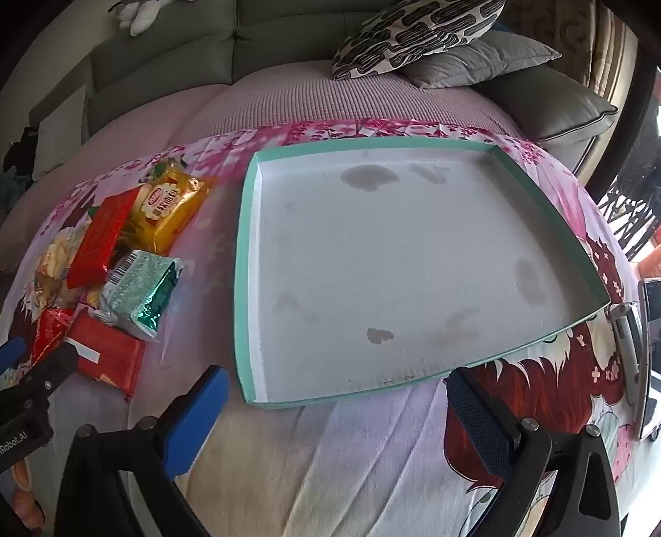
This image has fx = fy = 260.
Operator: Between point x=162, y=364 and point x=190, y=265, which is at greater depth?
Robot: Point x=190, y=265 lies farther out.
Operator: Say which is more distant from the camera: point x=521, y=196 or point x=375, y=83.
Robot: Point x=375, y=83, I'd say.
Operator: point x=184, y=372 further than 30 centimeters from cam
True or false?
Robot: False
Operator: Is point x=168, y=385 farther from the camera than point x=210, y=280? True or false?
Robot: False
